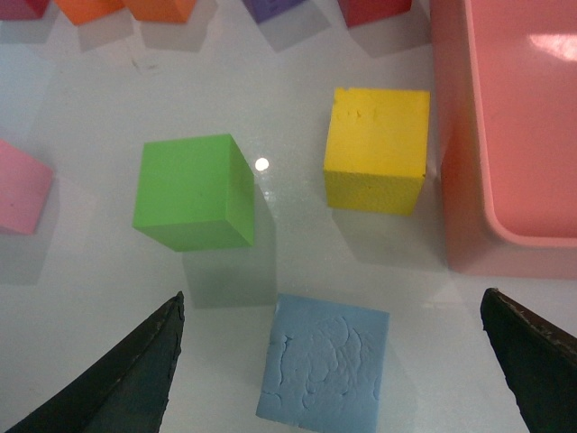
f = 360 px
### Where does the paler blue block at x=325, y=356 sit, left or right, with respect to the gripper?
Pretty sure it's right.

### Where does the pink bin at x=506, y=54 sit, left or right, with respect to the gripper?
Pretty sure it's right.

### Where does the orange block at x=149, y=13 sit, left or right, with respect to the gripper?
Pretty sure it's left.

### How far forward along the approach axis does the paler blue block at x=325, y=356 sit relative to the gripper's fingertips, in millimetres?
Looks like 46 millimetres.

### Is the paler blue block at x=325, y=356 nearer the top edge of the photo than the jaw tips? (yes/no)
No.

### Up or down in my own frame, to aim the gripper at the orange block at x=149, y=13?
Shift up.

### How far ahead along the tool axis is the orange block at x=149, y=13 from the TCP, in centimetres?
The orange block at x=149, y=13 is 34.4 centimetres ahead.

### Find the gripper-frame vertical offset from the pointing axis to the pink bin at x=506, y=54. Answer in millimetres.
It's 41 millimetres up in the gripper's frame.

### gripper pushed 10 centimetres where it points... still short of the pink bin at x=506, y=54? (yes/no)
Yes

